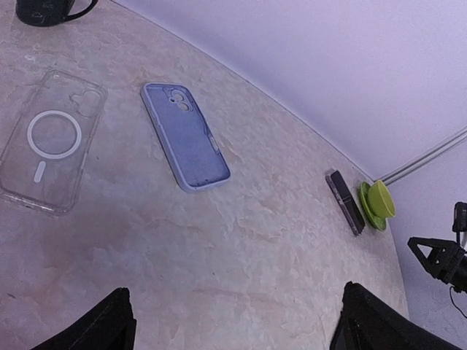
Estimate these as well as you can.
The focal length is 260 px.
How far does the hand need to go straight ahead to be even with the phone case at pixel [197, 162] (mm)?

213

For alignment with the phone case at pixel [197, 162], is a rightward move of the end effector required? Return a boolean.

false

